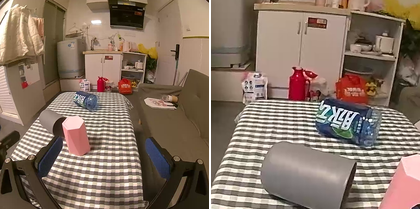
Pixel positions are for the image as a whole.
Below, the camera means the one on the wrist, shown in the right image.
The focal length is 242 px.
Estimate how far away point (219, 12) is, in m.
1.58
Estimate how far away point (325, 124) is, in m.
0.44
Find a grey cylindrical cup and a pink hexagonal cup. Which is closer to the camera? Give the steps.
Grey cylindrical cup: pixel (308, 178), depth ≈ 26.0 cm
Pink hexagonal cup: pixel (408, 201), depth ≈ 21.6 cm
Comparison: 21.6 < 26.0
Closer to the camera: pink hexagonal cup
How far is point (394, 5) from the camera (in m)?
1.89
